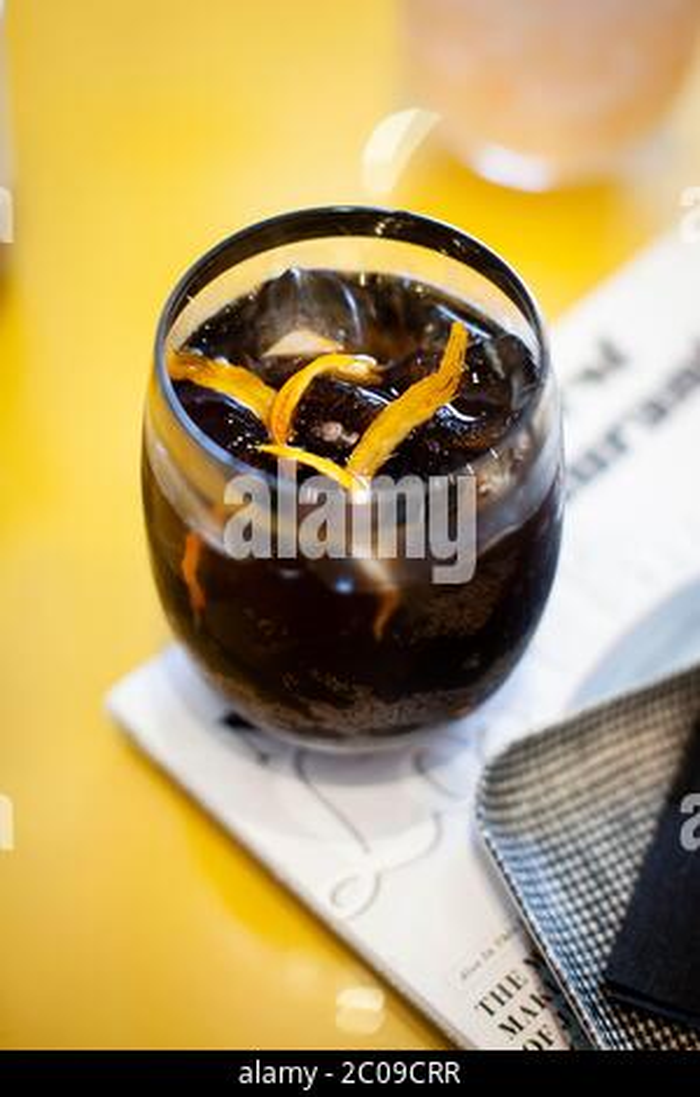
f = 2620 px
the glass rim distance from lens (metres) = 0.53
distance camera to the surface at column 677, row 629 (metres) = 0.56
the dark cola-colored drink z distance from camera (metres) = 0.49
the dark cola-colored drink at column 318, row 610 to the curled orange zest at column 411, row 409 dist (metres) = 0.04
viewer distance to the surface at column 234, row 944 (metres) = 0.52
depth at the curled orange zest at column 411, row 409 (metres) = 0.50
range to the surface at column 437, row 820 (metres) = 0.53
